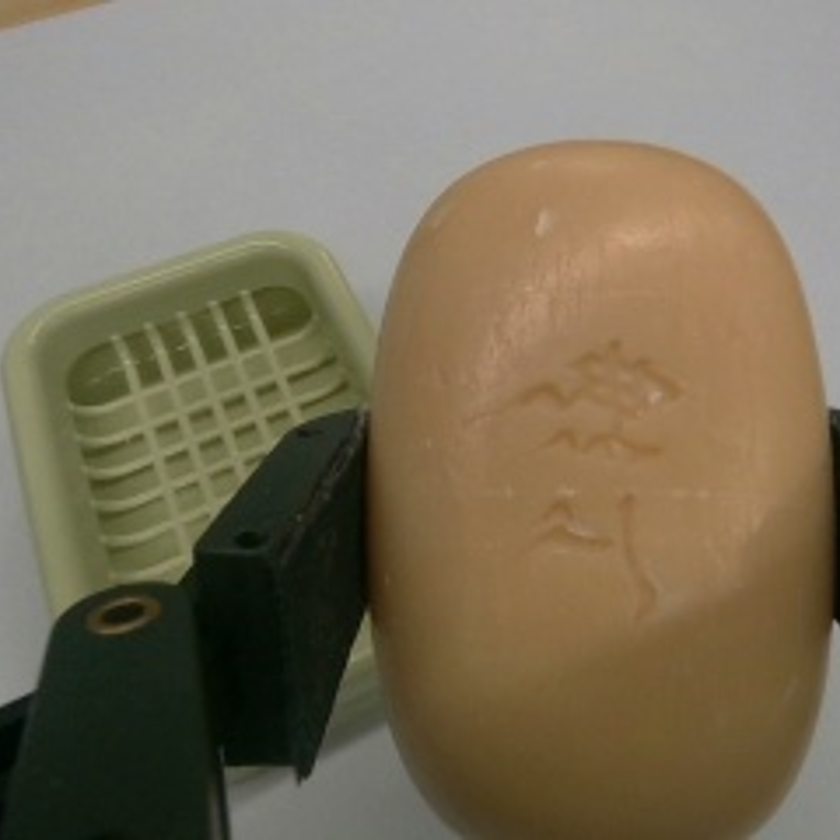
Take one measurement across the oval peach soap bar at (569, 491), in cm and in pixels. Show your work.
Actual span ≈ 5.1 cm
Endpoints: (369, 491), (827, 491)
Span in pixels = 827 - 369 = 458 px
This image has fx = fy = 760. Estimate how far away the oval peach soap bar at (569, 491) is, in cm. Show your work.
Distance = focal length * actual span / span in pixels = 760 * 5.1 / 458 = 8.5 cm
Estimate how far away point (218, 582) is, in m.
0.067
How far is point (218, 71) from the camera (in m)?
0.289
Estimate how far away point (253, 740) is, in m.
0.070
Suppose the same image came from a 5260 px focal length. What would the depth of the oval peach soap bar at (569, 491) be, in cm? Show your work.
Distance = focal length * actual span / span in pixels = 5260 * 5.1 / 458 = 58.6 cm
